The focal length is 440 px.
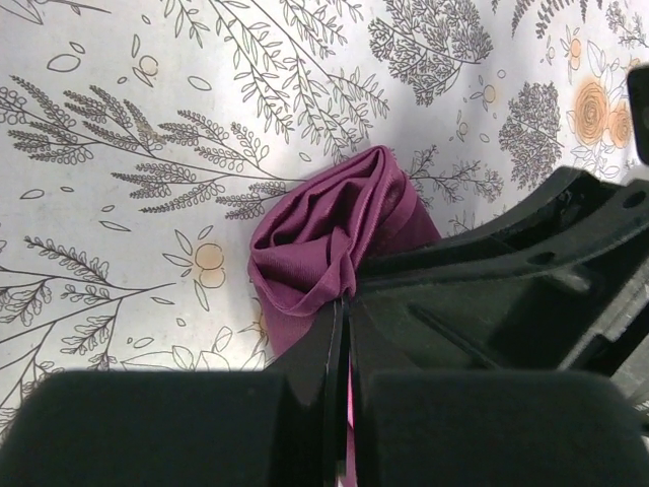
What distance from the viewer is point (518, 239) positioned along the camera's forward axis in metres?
0.17

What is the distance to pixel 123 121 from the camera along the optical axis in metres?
0.14

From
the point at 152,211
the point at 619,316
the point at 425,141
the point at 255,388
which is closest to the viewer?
the point at 255,388

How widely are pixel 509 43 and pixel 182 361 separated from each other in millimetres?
221

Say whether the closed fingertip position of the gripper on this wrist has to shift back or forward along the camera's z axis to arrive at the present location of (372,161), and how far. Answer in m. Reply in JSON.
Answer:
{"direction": "forward", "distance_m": 0.032}

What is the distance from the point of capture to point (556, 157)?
259 mm

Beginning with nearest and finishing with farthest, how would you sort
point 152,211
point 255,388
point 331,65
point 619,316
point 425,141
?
1. point 255,388
2. point 619,316
3. point 152,211
4. point 331,65
5. point 425,141

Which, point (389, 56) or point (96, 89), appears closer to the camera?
point (96, 89)

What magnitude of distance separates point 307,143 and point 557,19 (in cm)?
17.6

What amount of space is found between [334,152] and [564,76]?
166 mm

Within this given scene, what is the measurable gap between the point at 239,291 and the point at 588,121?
0.25 metres

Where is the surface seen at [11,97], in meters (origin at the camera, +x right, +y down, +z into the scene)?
(-0.090, -0.042, 0.131)

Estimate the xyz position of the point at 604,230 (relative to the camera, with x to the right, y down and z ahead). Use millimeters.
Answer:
(89, -4, 132)

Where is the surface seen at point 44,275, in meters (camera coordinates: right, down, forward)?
(-0.087, 0.010, 0.141)

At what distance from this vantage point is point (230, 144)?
163 millimetres

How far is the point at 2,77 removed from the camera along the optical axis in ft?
0.42

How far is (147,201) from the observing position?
0.499 feet

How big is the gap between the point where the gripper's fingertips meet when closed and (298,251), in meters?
0.03

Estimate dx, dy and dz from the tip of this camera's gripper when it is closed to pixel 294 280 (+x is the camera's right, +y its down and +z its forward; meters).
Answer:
(-0.018, -0.007, 0.009)

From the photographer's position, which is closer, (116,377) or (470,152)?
(116,377)

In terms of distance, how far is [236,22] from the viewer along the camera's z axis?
15.7cm

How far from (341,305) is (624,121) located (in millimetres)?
279

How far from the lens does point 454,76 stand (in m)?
0.21

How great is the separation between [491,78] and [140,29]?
167 millimetres

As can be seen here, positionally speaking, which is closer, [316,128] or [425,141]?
[316,128]

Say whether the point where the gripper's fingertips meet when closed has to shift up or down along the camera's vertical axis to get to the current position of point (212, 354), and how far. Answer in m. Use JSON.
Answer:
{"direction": "down", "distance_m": 0.023}

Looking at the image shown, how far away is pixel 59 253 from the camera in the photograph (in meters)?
0.14
